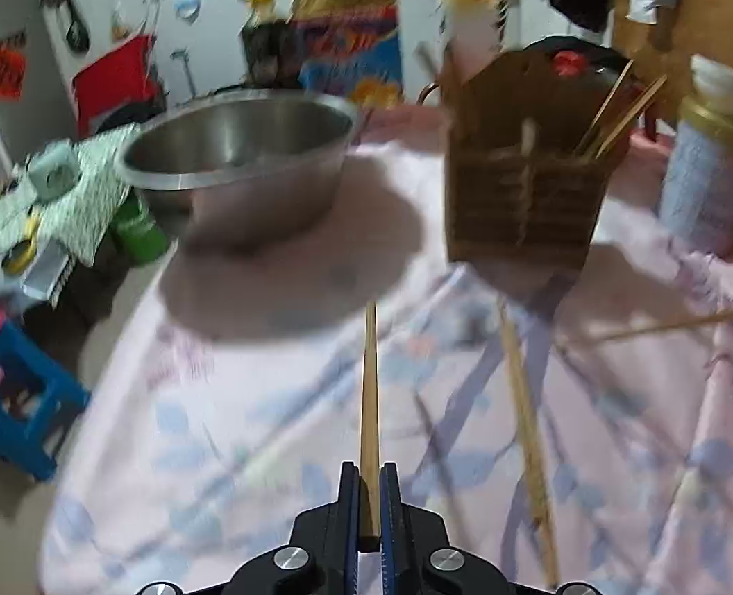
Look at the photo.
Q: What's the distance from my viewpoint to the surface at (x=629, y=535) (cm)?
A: 20.0 cm
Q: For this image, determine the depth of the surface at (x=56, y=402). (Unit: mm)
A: 1118 mm
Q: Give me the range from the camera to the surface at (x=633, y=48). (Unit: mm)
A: 899 mm
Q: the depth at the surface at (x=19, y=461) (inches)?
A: 38.0 in
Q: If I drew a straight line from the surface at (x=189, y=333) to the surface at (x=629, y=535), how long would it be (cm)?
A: 38.1 cm
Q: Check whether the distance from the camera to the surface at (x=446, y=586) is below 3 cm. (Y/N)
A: N
